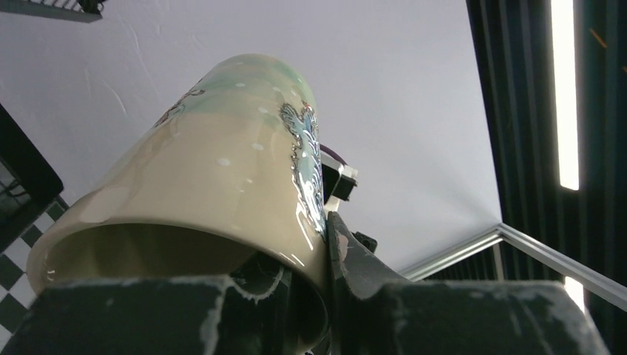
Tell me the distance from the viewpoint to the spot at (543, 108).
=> 80.6 inches
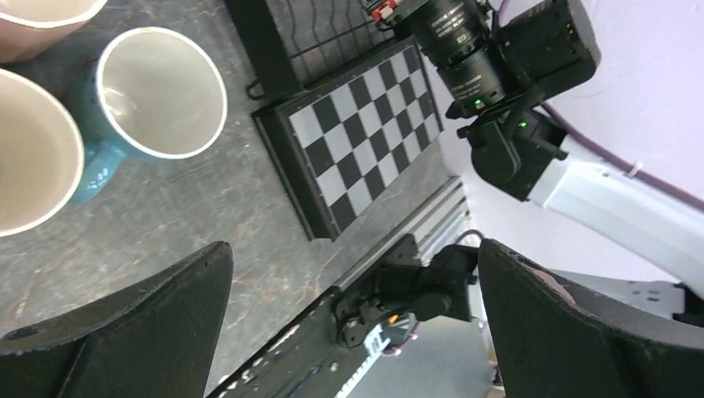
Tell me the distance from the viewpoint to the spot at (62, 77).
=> 12.2 inches
